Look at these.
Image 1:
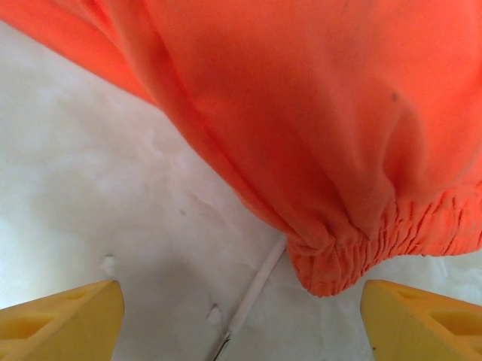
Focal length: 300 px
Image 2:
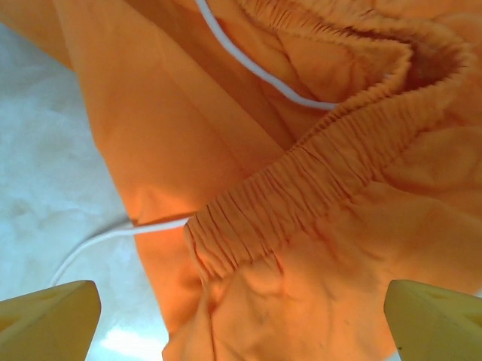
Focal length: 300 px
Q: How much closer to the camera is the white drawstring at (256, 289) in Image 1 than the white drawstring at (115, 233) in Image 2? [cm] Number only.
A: 6.5
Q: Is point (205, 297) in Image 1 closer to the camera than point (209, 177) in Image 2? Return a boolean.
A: True
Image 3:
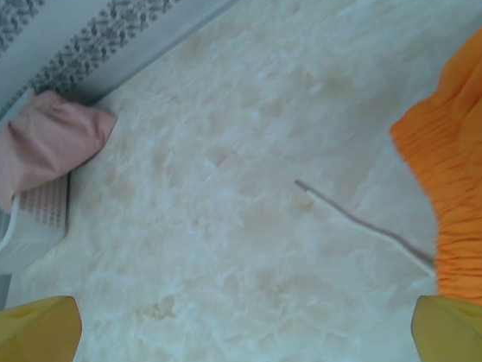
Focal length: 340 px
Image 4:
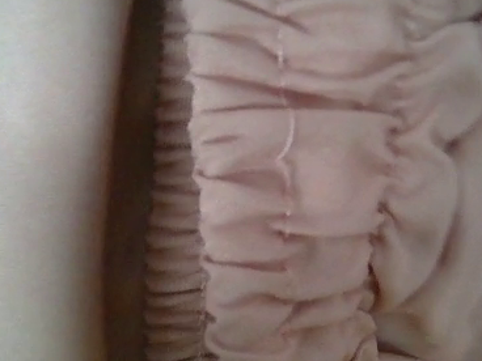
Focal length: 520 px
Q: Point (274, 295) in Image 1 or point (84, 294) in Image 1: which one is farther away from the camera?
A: point (274, 295) in Image 1
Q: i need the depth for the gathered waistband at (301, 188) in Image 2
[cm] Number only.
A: 15.6
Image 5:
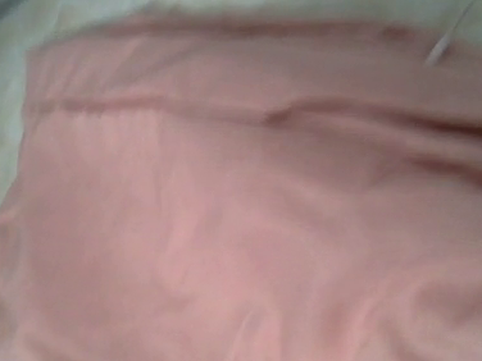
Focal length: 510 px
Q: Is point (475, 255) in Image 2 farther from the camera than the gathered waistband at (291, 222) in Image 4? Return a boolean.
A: True
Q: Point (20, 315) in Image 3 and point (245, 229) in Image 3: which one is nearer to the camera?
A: point (20, 315) in Image 3
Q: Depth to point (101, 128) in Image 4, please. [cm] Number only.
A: 8.8
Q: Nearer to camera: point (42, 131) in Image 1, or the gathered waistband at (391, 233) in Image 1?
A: point (42, 131) in Image 1
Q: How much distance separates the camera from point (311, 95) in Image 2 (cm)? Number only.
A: 18.9
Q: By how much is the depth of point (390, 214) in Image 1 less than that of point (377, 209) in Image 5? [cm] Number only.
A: 8.3
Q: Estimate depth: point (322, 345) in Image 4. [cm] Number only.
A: 7.4
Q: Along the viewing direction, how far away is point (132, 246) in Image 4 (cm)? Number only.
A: 9.1
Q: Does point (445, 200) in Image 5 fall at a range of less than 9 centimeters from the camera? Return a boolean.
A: False
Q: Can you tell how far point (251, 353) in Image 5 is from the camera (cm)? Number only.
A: 25.9
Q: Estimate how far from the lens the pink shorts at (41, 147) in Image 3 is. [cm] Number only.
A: 57.6
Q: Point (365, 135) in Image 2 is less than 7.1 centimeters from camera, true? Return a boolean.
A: False
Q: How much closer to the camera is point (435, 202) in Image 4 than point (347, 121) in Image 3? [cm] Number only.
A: 24.5
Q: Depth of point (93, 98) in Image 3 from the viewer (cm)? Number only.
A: 75.4
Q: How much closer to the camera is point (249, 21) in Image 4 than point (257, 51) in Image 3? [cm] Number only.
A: 37.0
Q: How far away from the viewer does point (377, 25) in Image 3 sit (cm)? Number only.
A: 34.1
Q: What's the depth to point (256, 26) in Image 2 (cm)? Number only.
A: 18.5
